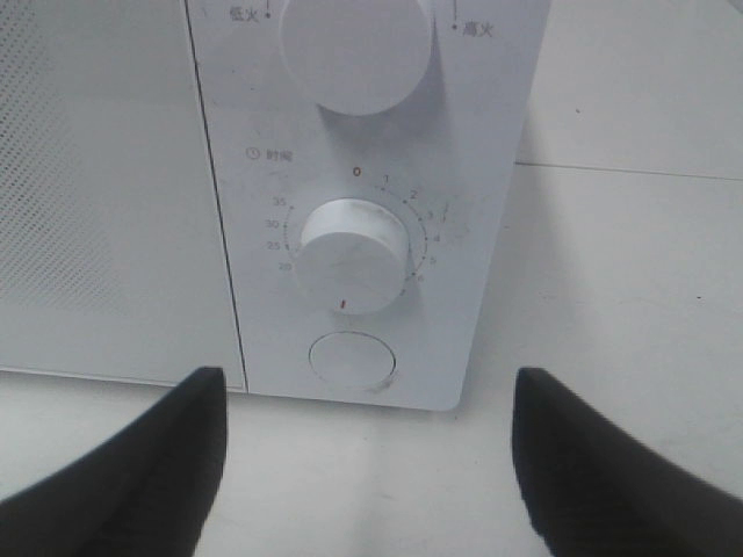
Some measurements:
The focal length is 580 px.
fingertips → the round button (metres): 0.12
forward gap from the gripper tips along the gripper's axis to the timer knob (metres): 0.07
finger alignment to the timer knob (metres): 0.01 to the left / 0.01 up
